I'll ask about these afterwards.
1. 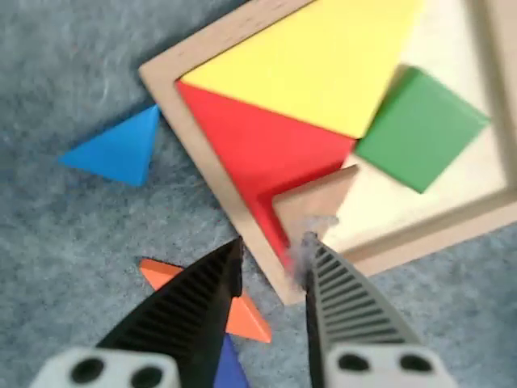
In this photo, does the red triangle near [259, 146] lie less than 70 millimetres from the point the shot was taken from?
no

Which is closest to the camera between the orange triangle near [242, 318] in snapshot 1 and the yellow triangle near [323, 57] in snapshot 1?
the yellow triangle

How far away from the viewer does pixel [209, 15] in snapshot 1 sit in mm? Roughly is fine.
126 millimetres

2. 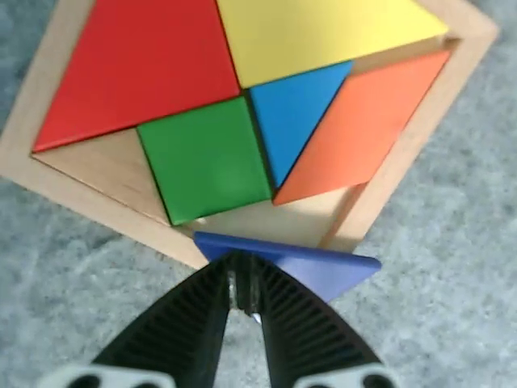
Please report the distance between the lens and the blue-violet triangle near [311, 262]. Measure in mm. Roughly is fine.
126 millimetres

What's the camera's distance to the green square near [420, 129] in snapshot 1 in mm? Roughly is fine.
130 millimetres

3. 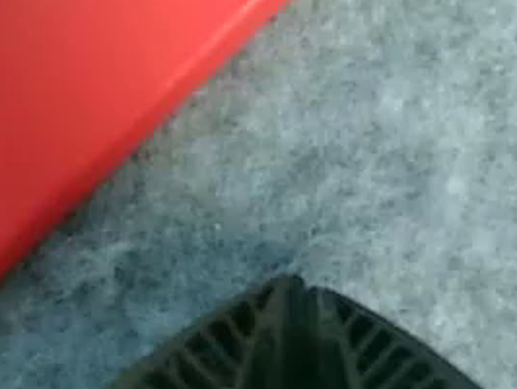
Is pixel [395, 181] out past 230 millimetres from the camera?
no

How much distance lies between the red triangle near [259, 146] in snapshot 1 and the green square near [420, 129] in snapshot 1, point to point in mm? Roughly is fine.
58 millimetres

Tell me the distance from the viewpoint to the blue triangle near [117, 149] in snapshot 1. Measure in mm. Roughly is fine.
141 millimetres

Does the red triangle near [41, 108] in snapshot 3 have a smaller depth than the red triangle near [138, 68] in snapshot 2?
no

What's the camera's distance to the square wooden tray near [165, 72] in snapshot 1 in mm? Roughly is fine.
127 millimetres

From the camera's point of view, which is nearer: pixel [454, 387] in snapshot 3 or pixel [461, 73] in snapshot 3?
pixel [454, 387] in snapshot 3

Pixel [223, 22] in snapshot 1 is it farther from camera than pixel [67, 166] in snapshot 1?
no

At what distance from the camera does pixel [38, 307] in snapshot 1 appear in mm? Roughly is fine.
196 millimetres

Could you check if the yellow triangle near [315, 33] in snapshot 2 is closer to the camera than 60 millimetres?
no

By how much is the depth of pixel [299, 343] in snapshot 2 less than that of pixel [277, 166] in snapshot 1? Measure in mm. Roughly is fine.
52 millimetres

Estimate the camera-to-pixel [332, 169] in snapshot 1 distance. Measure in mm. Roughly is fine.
140 millimetres

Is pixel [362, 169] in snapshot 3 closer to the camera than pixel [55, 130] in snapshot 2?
no

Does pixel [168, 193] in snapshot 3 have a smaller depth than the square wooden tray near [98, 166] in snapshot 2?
no

